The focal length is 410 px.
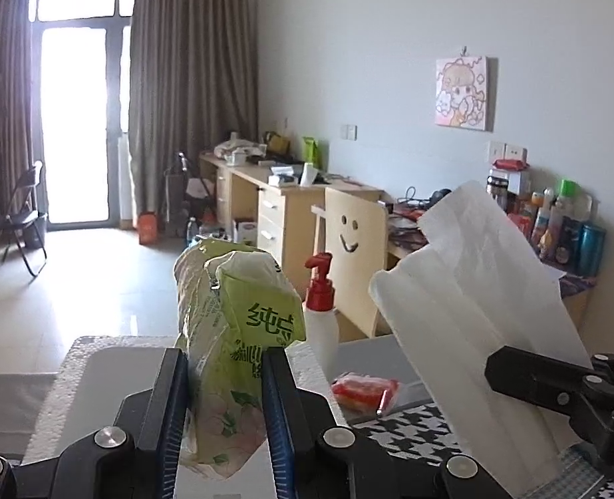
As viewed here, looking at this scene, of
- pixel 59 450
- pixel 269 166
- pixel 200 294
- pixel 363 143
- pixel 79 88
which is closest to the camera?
pixel 200 294

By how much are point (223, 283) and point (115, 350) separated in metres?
0.184

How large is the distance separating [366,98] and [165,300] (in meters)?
1.666

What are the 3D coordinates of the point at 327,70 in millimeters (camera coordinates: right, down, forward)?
(175, -1171, 2526)

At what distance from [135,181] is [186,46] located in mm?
1351

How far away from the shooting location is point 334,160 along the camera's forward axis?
2577mm

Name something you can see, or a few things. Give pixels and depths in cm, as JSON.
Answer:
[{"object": "green pack", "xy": [233, 343], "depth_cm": 11.7}]

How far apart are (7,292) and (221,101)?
98.80 inches

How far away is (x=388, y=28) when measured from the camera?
1.900 metres

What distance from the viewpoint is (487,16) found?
52.25 inches

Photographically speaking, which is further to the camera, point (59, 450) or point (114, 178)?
point (114, 178)

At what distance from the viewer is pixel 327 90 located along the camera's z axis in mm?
2560

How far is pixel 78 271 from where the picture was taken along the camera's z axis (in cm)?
255.4

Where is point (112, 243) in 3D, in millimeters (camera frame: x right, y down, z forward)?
(-1608, -50, 3145)

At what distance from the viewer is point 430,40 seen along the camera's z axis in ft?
5.399

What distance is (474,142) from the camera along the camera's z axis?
5.045ft

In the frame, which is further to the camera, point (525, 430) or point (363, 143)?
point (363, 143)

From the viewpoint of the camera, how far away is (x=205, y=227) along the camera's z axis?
114.24 inches
